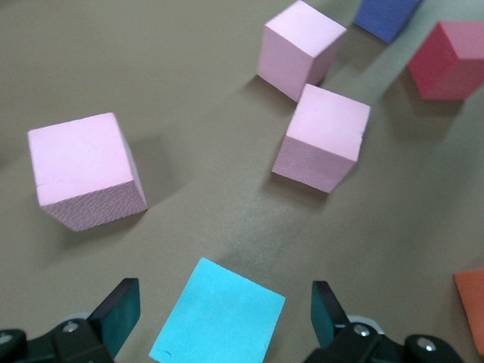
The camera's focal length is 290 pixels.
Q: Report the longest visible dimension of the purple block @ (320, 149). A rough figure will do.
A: about 8 cm
